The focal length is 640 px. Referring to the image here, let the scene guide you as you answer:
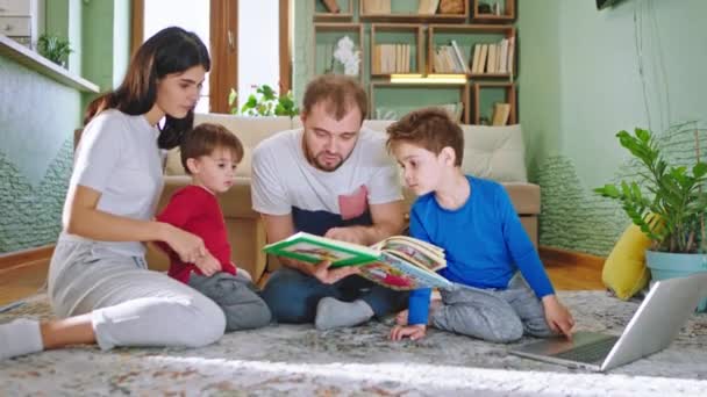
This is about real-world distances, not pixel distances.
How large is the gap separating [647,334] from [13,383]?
1.22 meters

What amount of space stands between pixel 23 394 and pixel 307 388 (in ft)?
1.57

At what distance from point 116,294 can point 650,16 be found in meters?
2.39

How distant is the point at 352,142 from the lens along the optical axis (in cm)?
167

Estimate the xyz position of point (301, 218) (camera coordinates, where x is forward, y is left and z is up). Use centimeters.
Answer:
(183, 15, -6)

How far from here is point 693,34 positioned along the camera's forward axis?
2379 millimetres

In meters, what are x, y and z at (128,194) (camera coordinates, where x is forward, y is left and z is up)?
(1.52, 0.53, 0.01)

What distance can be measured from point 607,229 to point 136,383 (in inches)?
102

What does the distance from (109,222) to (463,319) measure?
0.85 metres

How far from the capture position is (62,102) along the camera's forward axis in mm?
4141

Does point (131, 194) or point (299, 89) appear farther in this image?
point (299, 89)

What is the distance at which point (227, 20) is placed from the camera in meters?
5.25

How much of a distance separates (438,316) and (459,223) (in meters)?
0.25

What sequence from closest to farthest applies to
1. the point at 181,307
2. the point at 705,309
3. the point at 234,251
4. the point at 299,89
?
the point at 181,307, the point at 705,309, the point at 234,251, the point at 299,89

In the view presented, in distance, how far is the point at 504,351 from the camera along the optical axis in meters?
1.44

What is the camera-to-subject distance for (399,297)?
1.86 meters

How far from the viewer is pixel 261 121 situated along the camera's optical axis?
343 centimetres

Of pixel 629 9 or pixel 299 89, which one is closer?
pixel 629 9

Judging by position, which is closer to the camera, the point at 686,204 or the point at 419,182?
the point at 419,182

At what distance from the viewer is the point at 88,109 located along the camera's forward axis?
1.61 metres

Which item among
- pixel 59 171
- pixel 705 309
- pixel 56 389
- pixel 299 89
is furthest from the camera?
pixel 299 89

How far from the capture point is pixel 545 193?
4012 mm

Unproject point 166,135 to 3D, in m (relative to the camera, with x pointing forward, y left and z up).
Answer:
(1.67, 0.48, 0.16)
